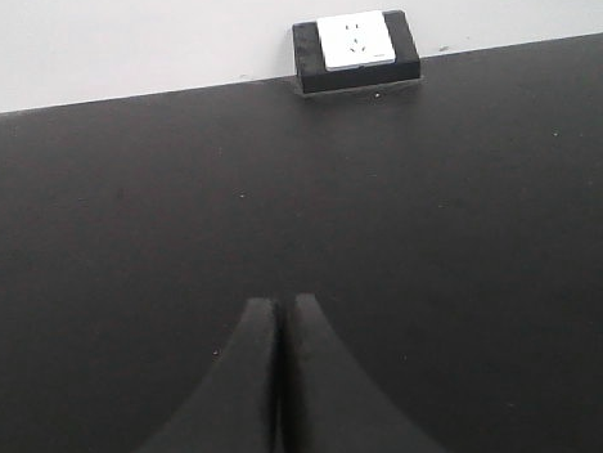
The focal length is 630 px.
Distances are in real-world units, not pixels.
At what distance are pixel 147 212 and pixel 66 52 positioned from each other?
15.07 inches

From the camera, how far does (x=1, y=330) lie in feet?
1.346

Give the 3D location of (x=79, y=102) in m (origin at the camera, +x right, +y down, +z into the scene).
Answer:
(-0.298, -0.167, 0.837)

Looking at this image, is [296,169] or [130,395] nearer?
[130,395]

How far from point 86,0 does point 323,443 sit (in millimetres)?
811

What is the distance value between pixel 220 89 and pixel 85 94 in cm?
18.3

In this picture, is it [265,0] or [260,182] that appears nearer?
[260,182]

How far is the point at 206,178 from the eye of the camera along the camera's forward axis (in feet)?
1.929

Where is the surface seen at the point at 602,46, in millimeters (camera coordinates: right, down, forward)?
(383, -229, 814)

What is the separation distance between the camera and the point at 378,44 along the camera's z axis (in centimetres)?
77.8

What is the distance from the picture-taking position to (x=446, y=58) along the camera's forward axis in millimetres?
843

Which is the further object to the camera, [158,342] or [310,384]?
[158,342]

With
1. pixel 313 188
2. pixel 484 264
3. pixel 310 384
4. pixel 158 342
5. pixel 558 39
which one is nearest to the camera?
pixel 310 384

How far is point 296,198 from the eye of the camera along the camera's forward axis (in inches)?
21.12

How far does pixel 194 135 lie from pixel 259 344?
2.002 ft

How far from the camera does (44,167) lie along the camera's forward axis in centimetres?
64.8

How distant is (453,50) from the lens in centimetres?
86.3

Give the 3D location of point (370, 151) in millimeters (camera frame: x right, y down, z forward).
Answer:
(67, -72, 606)

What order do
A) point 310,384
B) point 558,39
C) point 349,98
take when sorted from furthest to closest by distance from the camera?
point 558,39, point 349,98, point 310,384

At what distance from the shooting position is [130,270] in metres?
0.461

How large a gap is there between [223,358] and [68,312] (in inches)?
14.28

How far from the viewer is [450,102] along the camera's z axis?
2.283 ft

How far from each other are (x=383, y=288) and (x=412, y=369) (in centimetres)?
7.4
